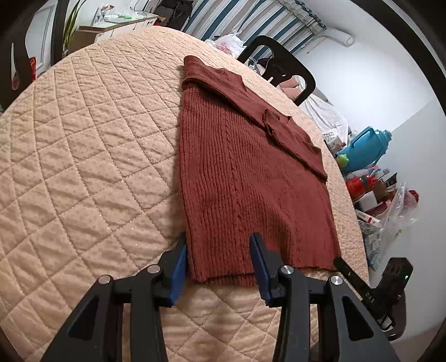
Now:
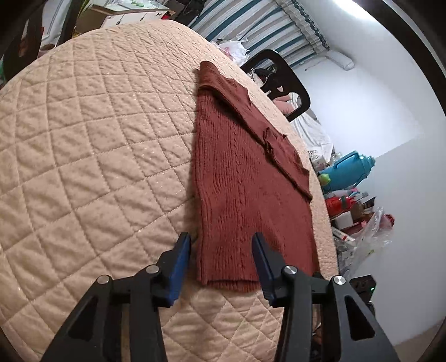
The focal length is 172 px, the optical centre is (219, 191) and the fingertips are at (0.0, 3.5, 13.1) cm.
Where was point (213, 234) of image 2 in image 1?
[203, 228]
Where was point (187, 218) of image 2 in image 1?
[169, 214]
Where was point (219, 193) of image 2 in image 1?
[207, 183]
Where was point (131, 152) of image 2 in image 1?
[109, 156]
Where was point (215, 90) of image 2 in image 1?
[200, 81]
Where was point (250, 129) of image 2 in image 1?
[246, 113]
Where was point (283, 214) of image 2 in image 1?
[293, 196]
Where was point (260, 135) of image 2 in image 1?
[258, 118]
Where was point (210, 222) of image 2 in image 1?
[198, 215]
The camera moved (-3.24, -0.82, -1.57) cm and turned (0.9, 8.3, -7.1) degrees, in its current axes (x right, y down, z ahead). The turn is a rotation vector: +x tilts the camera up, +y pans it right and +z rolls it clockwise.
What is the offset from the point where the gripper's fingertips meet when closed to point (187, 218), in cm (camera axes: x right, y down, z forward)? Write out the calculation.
Match in image 1: (169, 214)
Lens distortion: small
Without the rotation = (169, 214) rotated by (-0.9, -8.3, 7.1) degrees = (138, 210)
Parallax in x = 138 - 187 = -49 px
Pixels from centre = 138 - 219 = -81 px
Depth = (focal length * move right - pixels from centre * move ahead) / parallax = (172 * (-3.24) - (-81) * (-1.57)) / (-49) = (-557.28 - 127.17) / (-49) = -684.45 / (-49) = 14.0 cm
Right of the camera = (x - centre x) * depth / focal length = (187 - 219) * 14.0 / 172 = -2.6 cm
Down from the camera = (y - centre y) * depth / focal length = (218 - 191) * 14.0 / 172 = 2.2 cm
Offset = (right, down, depth) - fingertips = (-2.6, 2.2, 14.0) - (0.0, 3.5, 13.1) = (-2.6, -1.3, 0.9) cm
Would closing now pinch that exact spot? maybe
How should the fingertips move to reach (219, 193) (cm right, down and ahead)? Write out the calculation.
Match in image 1: (207, 183)
Lens distortion: small
Without the rotation = (207, 183) rotated by (-0.9, -8.3, 7.1) degrees = (183, 183)
Parallax in x = 183 - 219 = -36 px
Pixels from centre = 183 - 219 = -36 px
Depth = (focal length * move right - pixels from centre * move ahead) / parallax = (172 * (-3.24) - (-36) * (-1.57)) / (-36) = (-557.28 - 56.52) / (-36) = -613.8 / (-36) = 17.0 cm
Right of the camera = (x - centre x) * depth / focal length = (219 - 219) * 17.0 / 172 = 0.0 cm
Down from the camera = (y - centre y) * depth / focal length = (193 - 191) * 17.0 / 172 = 0.2 cm
Offset = (right, down, depth) - fingertips = (0.0, 0.2, 17.0) - (0.0, 3.5, 13.1) = (0.0, -3.3, 3.9) cm
Would closing now pinch that exact spot? no
